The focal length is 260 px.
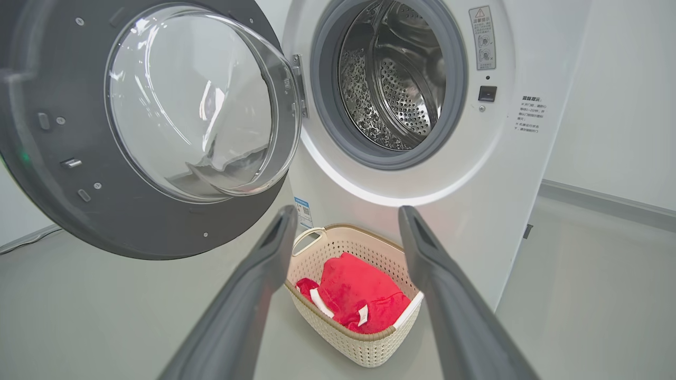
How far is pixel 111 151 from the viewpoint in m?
0.29

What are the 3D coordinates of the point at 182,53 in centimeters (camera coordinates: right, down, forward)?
(-19.7, -20.1, 32.6)

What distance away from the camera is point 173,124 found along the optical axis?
33.1 centimetres

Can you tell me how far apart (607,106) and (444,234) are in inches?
27.25

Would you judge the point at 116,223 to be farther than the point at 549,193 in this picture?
No

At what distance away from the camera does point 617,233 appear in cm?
72.7

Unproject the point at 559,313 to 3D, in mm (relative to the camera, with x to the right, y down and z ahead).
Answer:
(484, 227, 542)

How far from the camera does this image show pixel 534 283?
61.7cm

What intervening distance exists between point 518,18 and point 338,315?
49.9cm

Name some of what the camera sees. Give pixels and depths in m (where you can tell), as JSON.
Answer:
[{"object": "blue sticker", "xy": [302, 211]}, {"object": "steel drum", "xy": [391, 79]}, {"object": "basket", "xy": [364, 349], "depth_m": 0.419}, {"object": "pale wall", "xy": [622, 95], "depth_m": 0.665}]

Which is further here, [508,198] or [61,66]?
[508,198]

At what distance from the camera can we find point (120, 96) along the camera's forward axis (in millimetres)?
286

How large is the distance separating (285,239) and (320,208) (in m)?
0.62

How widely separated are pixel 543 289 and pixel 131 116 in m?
0.85

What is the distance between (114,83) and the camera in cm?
28.0

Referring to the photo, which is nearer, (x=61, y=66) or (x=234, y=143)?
(x=61, y=66)

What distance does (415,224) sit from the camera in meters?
0.10

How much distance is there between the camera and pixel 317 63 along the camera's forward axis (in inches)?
20.40
